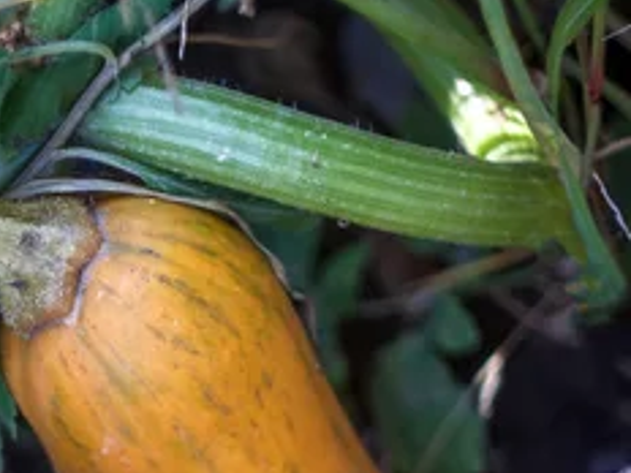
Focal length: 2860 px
The thick green stalk seen at column 327, row 164 is how far from the camera (meters)? Return JSON. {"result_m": 0.69}
Distance between the thick green stalk seen at column 327, row 164 and the surface at column 186, row 202 please
Give it in meters. Return JSON. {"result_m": 0.04}
Please verify whether the lens is less than 0.3 metres from the pumpkin stem seen at column 25, row 254. Return JSON. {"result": false}
what is distance of the surface at column 515, row 468 to the camera
Give it in meters. Return JSON. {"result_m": 0.94}
depth from camera for the surface at column 490, row 289
Give it in meters. Return JSON. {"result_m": 0.91}
